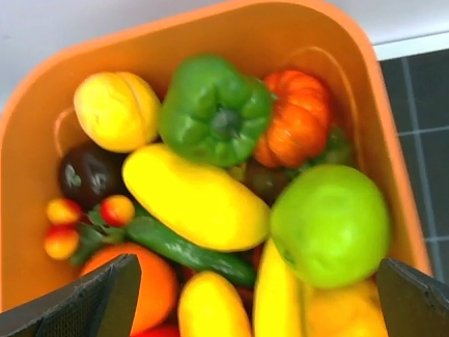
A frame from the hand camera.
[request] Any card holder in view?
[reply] No
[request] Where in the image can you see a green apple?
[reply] (330, 224)
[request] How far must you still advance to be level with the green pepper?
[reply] Roughly 14.4 centimeters.
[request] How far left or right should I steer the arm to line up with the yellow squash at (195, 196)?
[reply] Best guess: 4.7 centimeters left.
